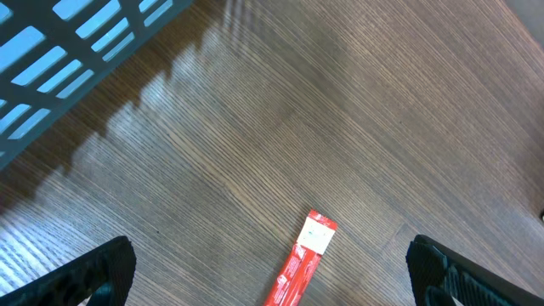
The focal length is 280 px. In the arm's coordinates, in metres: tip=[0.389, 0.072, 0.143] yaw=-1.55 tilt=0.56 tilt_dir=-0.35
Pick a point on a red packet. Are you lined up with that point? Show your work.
Red packet: at (320, 226)
Where the gripper would land: (232, 201)
Offset right in the image ≈ 0.082 m
Offset up in the image ≈ -0.024 m
Image right, in the arm's axes = (cos(yaw), sin(yaw)) = (cos(-1.55), sin(-1.55)) = (0.021, -1.000)
Image up, in the arm's axes = (-sin(yaw), cos(yaw)) = (1.000, 0.021)
Move = offset right * image right + offset up * image up = 0.082 * (0.021, -1.000) + (-0.024) * (1.000, 0.021) = (-0.022, -0.083) m
Target = tip + move = (0.389, 0.072) + (-0.022, -0.083) = (0.367, -0.011) m
Distance to move = sqrt((-0.022)^2 + (-0.083)^2) = 0.086 m
Lined up (within 0.02 m)? 0.086 >= 0.02, so no
